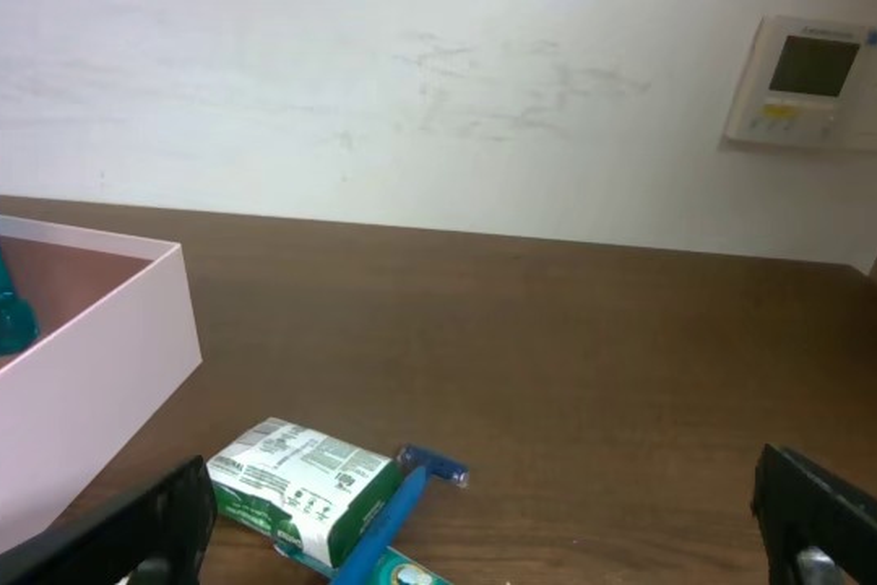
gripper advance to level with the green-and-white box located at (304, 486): 11.5cm
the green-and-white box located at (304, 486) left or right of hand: left
